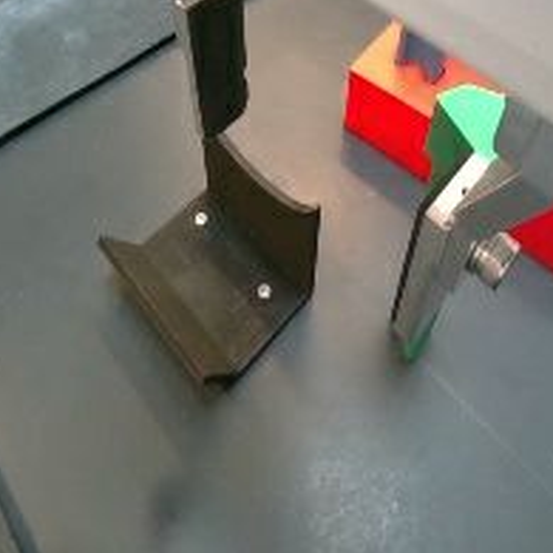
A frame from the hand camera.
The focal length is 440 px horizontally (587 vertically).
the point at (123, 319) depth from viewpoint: 0.334 meters.
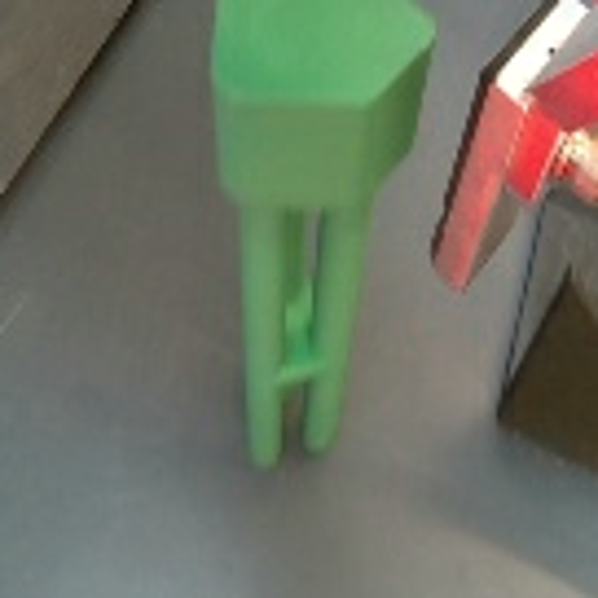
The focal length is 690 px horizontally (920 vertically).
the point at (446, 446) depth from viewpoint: 0.257 meters.
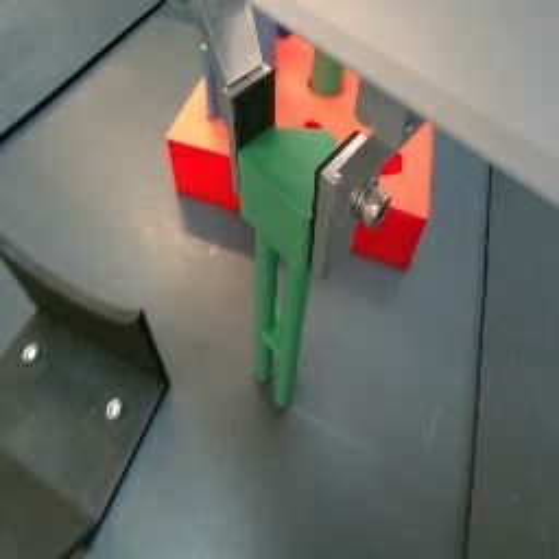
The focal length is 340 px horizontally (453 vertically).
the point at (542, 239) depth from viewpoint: 0.274 meters.
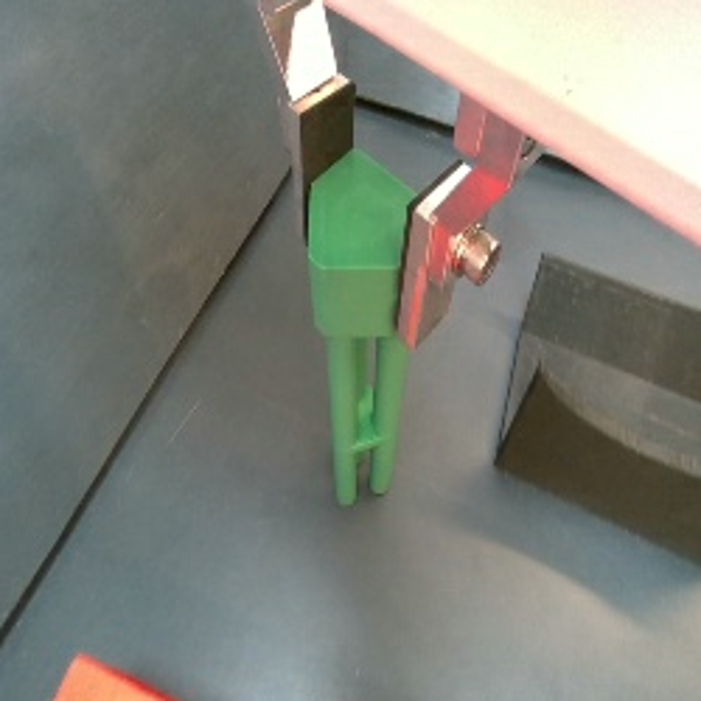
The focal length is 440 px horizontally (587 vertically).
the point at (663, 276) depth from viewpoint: 0.327 meters.
